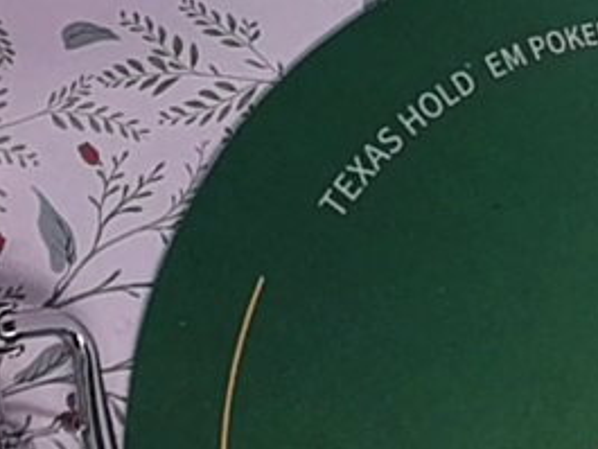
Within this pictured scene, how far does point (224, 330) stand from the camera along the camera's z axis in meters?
0.284

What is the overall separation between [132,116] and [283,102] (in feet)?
0.196

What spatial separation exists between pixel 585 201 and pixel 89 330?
0.211 m

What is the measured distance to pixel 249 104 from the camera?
0.301m

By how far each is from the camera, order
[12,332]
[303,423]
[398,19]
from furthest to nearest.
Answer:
[398,19] → [303,423] → [12,332]

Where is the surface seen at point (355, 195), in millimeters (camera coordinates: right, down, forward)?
(22, -11, 300)

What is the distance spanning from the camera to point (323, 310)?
29.1 cm

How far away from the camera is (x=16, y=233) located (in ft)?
0.913

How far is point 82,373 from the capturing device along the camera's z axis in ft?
0.897

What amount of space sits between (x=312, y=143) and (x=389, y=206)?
1.54 inches

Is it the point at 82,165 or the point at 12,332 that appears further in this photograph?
the point at 82,165

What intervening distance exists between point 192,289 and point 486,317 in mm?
116

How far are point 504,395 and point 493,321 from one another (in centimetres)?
3.1

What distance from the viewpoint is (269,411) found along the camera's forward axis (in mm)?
282

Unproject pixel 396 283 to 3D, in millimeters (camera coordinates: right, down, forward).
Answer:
(37, 23, 297)

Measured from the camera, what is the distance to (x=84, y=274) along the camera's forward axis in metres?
0.281

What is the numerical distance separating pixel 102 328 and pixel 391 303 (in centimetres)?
11.0

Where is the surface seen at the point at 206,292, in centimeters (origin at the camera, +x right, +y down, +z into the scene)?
(-3.4, 2.5, 28.5)

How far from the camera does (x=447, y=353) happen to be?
29.7cm

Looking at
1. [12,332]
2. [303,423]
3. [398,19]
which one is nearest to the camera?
[12,332]

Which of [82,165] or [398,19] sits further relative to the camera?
[398,19]

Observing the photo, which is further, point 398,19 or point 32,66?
point 398,19

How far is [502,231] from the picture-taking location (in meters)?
0.308
